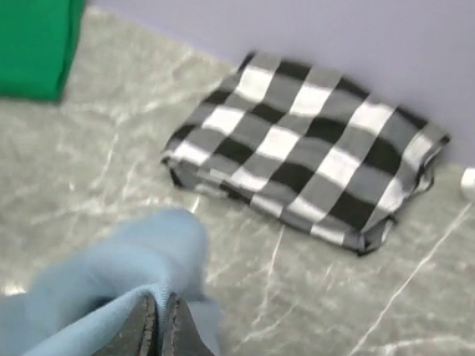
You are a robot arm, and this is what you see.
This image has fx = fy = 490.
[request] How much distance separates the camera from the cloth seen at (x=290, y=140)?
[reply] roughly 59.0 centimetres
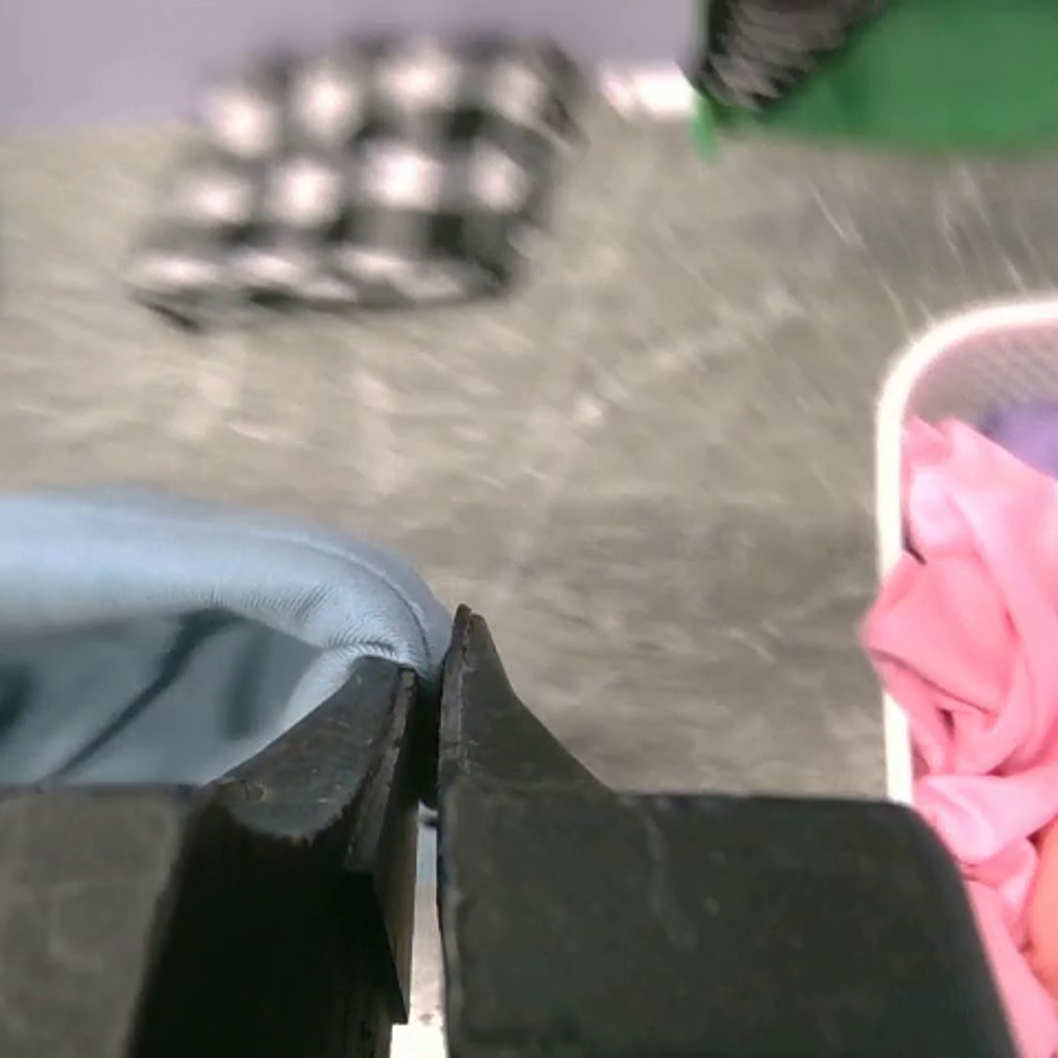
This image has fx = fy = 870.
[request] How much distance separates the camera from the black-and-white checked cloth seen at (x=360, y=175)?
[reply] roughly 61.2 centimetres
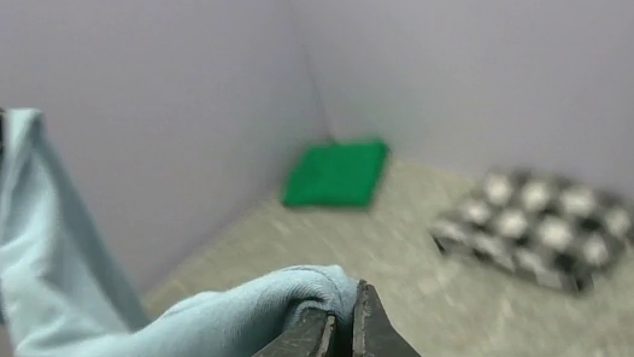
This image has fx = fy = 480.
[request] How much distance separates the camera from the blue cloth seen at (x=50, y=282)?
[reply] roughly 27.2 centimetres
